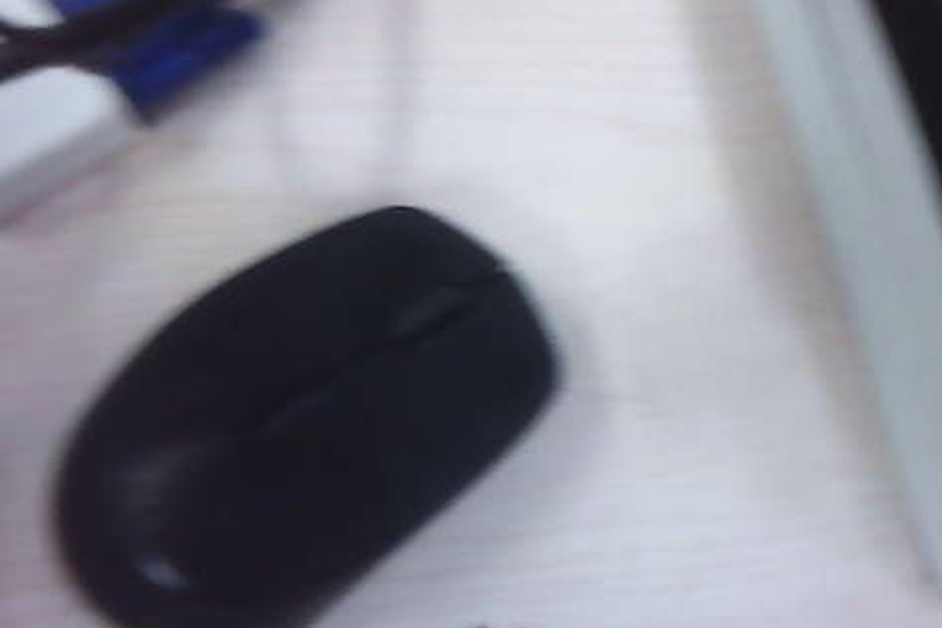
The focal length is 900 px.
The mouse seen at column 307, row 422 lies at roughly 15.9 cm from the camera.
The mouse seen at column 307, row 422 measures 6.0 cm across.
